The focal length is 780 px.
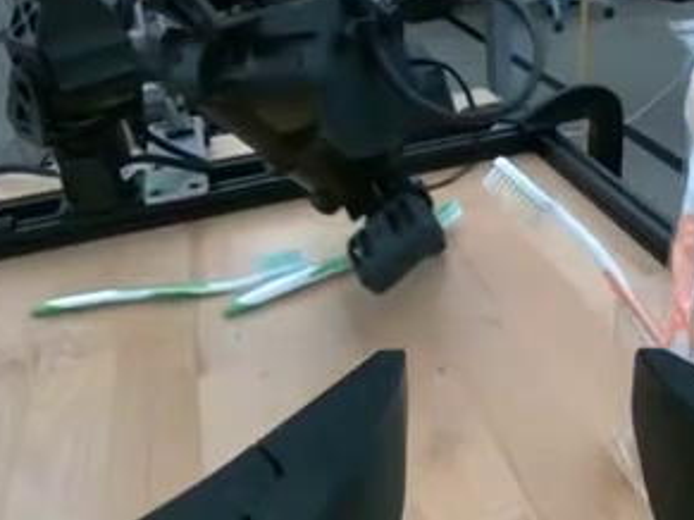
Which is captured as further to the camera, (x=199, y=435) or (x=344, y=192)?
(x=344, y=192)

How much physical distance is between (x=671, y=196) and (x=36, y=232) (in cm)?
203.1

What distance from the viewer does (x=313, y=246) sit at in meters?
0.573

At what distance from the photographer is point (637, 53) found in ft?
11.289

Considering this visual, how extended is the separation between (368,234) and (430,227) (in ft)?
0.135

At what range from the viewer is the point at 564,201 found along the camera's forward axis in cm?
57.7

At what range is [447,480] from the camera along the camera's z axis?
36.1cm

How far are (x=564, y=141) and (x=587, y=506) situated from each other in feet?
1.239

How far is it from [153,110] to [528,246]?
40.1 cm

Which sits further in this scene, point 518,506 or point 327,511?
point 518,506

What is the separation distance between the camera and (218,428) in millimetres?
420

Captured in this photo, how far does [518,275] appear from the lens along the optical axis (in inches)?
19.66

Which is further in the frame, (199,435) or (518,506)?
(199,435)

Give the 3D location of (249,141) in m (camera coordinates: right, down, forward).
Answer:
(-0.051, -0.064, 0.424)

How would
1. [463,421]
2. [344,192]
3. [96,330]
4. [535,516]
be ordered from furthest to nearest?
[96,330], [344,192], [463,421], [535,516]

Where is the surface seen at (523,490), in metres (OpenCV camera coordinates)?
(0.082, 0.106, 0.347)

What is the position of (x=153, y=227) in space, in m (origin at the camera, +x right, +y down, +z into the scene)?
(-0.152, -0.026, 0.636)

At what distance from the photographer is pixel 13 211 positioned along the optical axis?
663 millimetres

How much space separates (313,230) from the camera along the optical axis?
0.595m

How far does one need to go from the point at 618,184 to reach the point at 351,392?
509mm

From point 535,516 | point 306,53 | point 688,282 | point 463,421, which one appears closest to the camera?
point 688,282

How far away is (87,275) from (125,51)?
164mm

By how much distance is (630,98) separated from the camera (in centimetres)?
295.4
